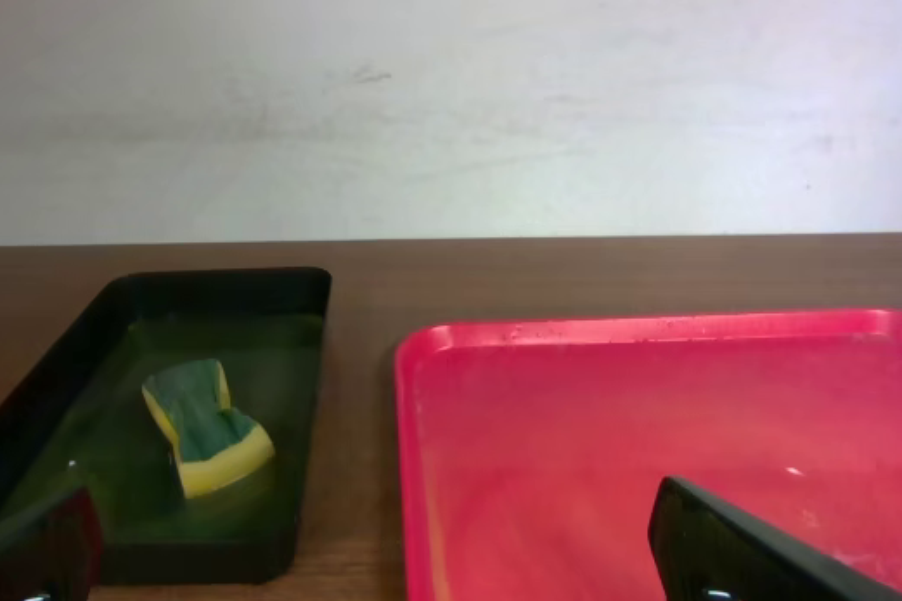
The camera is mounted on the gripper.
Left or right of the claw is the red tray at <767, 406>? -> right
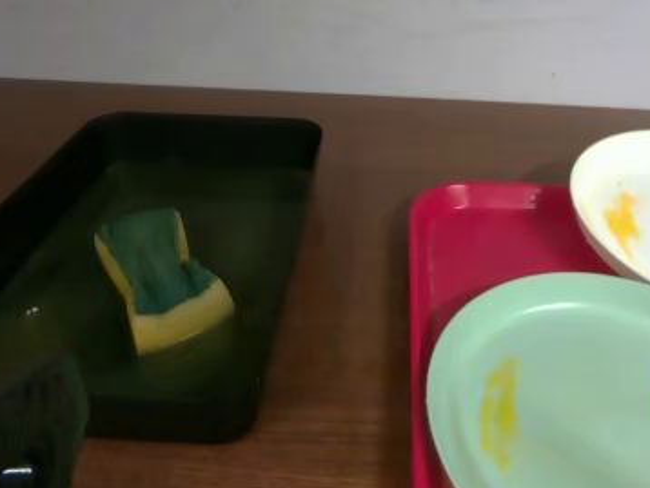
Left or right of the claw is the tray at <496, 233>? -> right
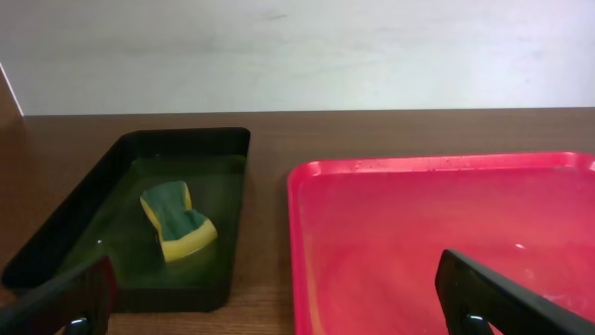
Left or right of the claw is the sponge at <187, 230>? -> left
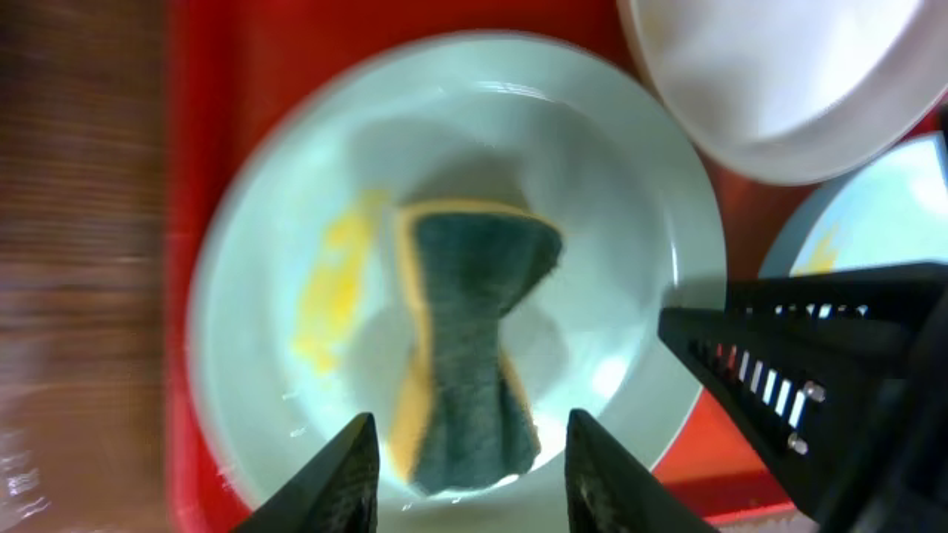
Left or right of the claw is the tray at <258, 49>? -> left
